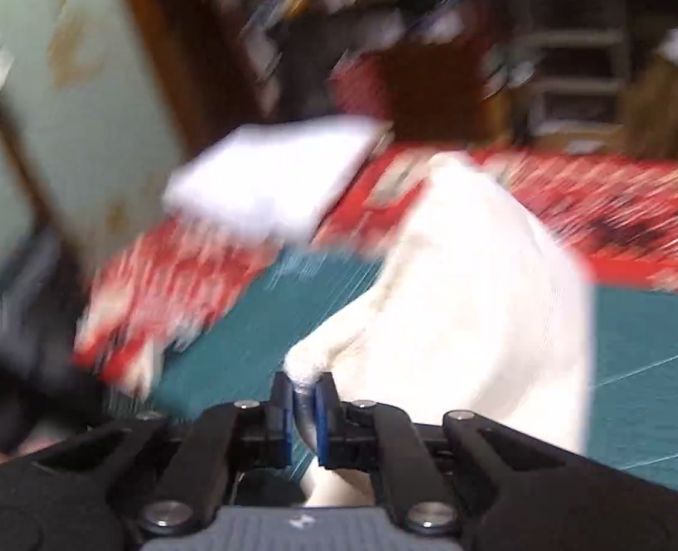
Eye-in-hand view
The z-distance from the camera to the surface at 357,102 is 2.180m.
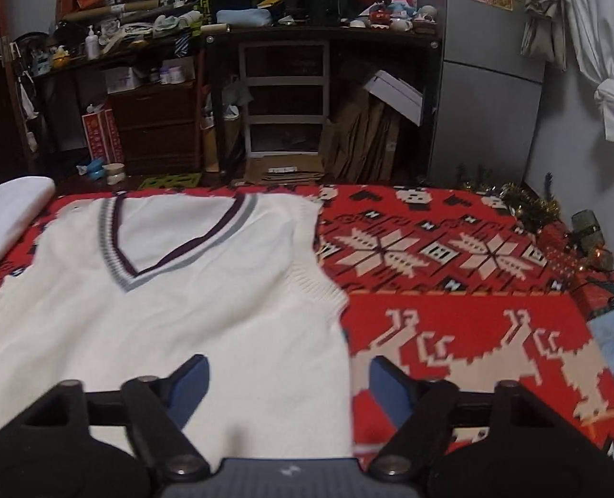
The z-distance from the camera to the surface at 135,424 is 0.064m.
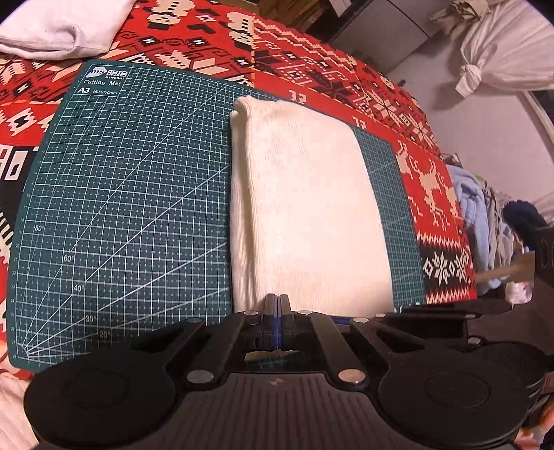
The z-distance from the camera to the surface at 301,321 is 0.109m.
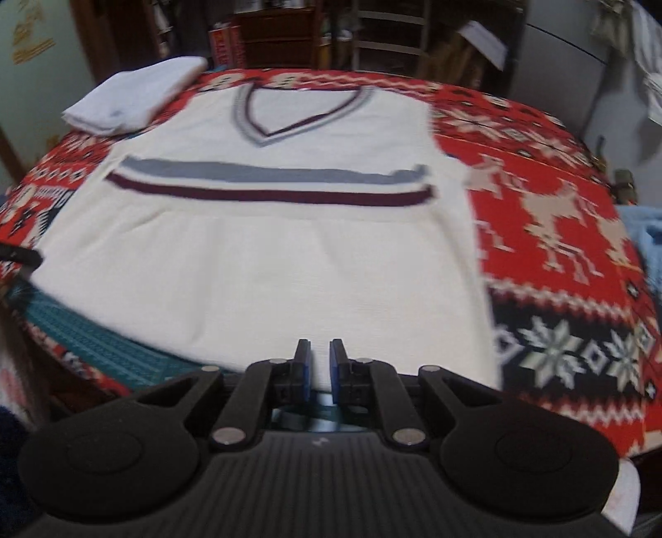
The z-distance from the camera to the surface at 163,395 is 0.069m.
